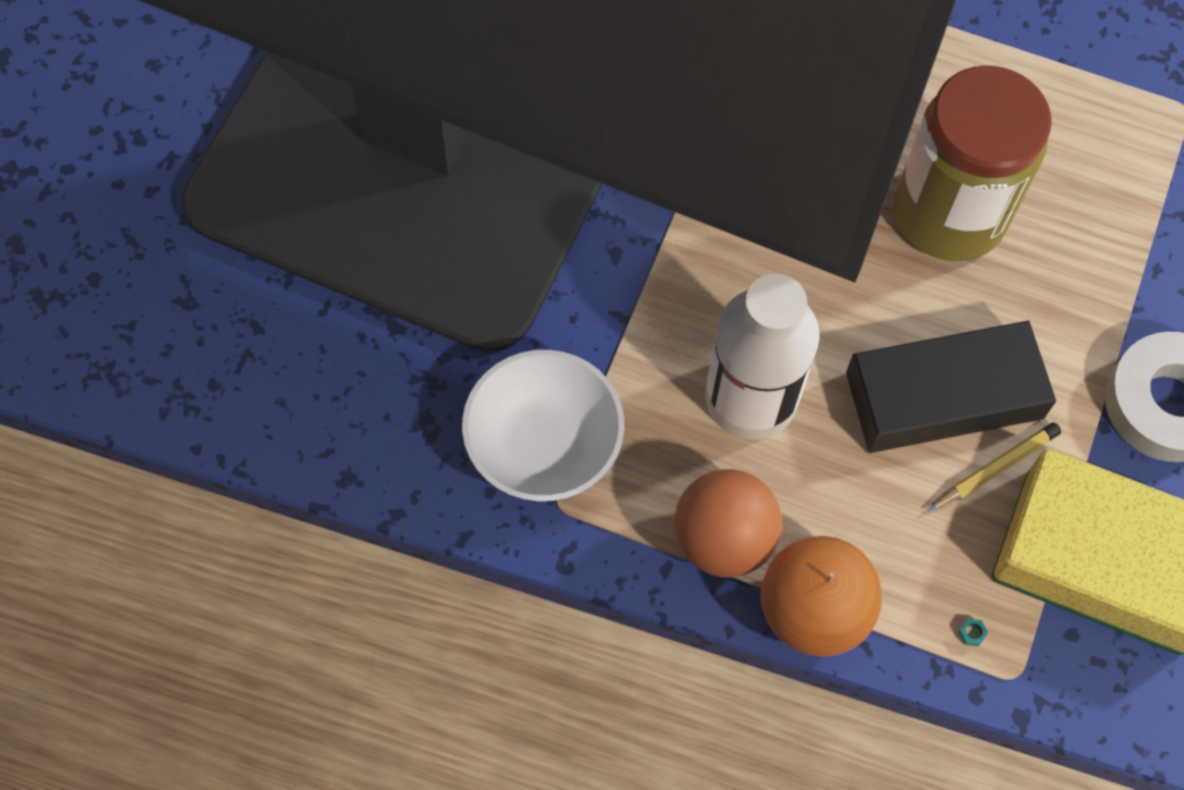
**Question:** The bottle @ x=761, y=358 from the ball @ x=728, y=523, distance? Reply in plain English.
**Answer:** Around 3.4 inches, point to point.

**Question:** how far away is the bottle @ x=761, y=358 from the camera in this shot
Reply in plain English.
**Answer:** It's roughly 33.7 inches from the lens.

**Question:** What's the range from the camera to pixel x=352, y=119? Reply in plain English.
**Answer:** Approximately 39.7 inches.

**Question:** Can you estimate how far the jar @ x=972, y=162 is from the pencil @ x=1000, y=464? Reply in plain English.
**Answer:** Approximately 6.6 inches.

